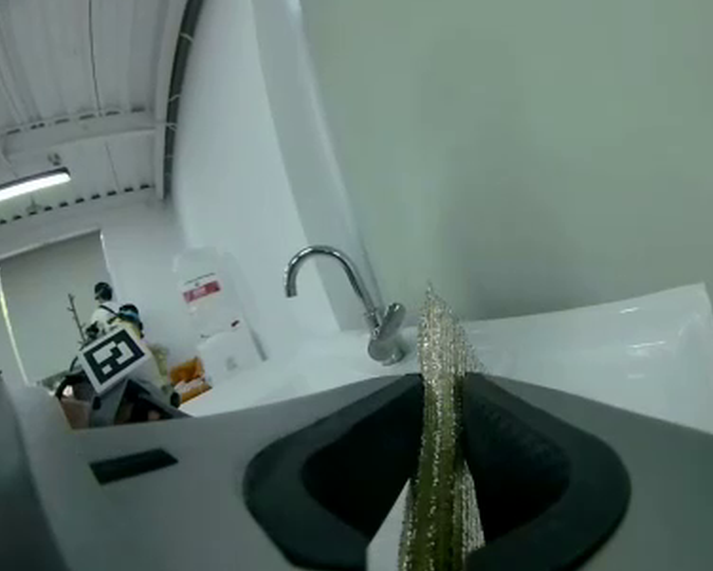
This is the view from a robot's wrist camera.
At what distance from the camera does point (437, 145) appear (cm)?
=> I'd say 55.2 cm.
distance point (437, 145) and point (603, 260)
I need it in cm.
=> Approximately 41.5 cm.
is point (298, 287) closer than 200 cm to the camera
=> yes
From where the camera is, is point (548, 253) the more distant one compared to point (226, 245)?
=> no
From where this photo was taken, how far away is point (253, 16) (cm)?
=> Maybe 72.9 cm.
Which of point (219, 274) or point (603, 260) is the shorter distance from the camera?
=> Point (603, 260) sits closer.
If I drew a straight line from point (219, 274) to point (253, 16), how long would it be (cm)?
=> My estimate is 125.5 cm.
